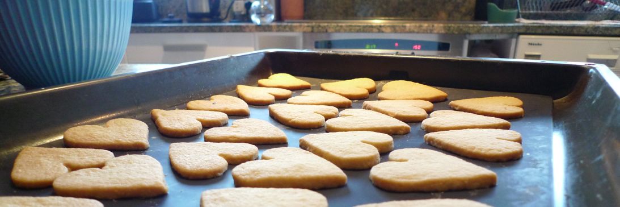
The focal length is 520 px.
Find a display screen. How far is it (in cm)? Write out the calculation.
Pixel: (382, 45)
Edge pixels: (314, 44), (449, 46)
Span in the image = √((449 - 314)² + (46 - 44)²) = 135 px
Physical span ≈ 49.0 cm
Depth = focal length · physical span / span in the image = 520 · 49.0 / 135 = 188.7 cm
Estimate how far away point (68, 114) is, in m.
0.876
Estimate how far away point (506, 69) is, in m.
1.102
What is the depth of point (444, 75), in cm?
116.0
